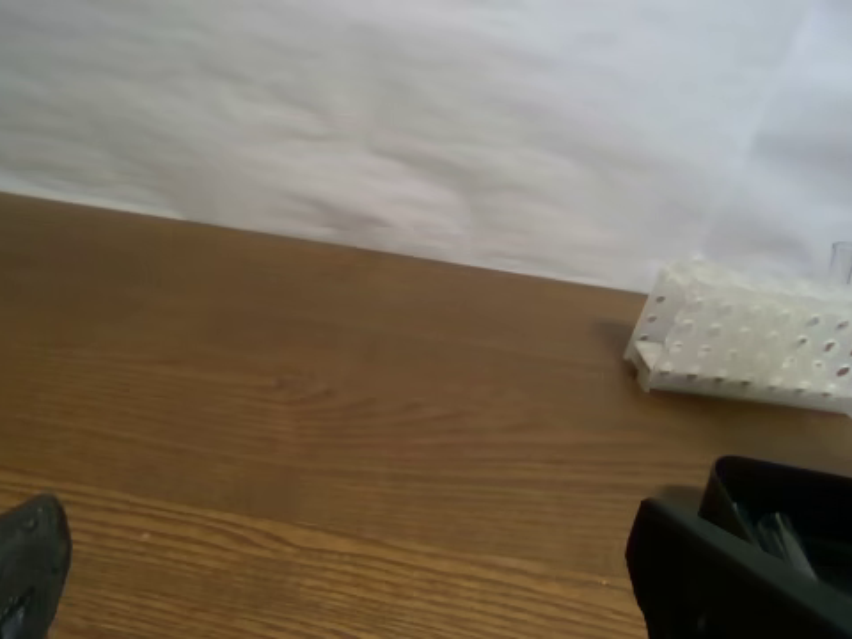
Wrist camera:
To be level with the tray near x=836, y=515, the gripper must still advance 18.8 centimetres.
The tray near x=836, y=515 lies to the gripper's right.
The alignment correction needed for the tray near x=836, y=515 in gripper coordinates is 26.9 centimetres to the right and 17.0 centimetres down.
